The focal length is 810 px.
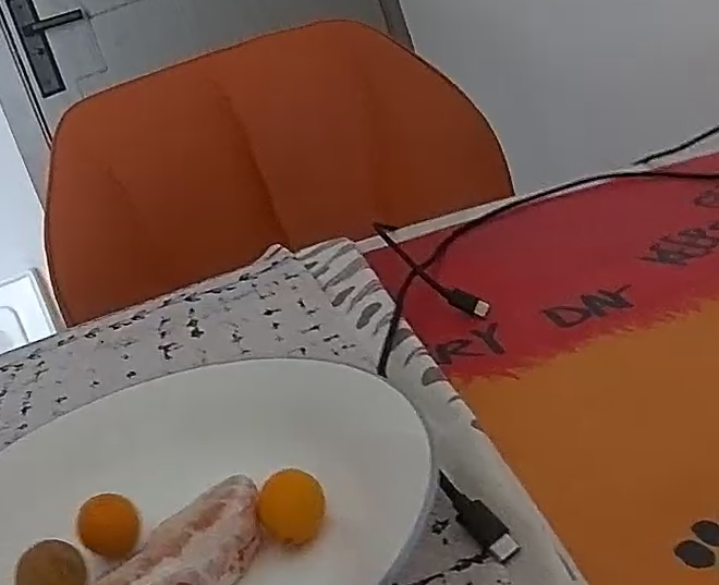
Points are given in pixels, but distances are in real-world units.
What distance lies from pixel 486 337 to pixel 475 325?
0.59 inches

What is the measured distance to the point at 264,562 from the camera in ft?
0.865

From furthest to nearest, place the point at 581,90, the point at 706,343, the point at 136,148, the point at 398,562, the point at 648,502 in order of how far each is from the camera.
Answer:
the point at 581,90, the point at 136,148, the point at 706,343, the point at 648,502, the point at 398,562

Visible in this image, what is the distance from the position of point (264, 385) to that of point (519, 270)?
211 millimetres

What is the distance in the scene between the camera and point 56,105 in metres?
1.626

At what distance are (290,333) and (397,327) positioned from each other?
0.078 metres

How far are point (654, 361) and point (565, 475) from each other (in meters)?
0.091

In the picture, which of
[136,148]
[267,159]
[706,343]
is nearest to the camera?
[706,343]

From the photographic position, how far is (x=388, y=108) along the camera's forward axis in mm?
854

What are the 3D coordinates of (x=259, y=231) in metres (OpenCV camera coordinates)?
(-0.103, -0.064, 0.850)

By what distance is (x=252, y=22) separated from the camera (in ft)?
5.547

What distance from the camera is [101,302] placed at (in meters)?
0.735

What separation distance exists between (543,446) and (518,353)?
0.267 ft

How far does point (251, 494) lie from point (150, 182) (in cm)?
57.7

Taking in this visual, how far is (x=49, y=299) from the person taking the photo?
1715 mm

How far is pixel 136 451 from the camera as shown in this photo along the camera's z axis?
0.328 metres

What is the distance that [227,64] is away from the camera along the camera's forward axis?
877 millimetres

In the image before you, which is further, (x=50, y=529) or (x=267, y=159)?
(x=267, y=159)

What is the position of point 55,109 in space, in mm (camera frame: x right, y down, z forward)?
(-629, -409, 1629)

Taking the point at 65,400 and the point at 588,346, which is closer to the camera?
the point at 588,346

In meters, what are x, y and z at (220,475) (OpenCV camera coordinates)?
(-0.054, 0.072, 0.313)

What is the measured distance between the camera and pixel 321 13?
1725 mm

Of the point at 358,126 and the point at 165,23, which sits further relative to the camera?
the point at 165,23
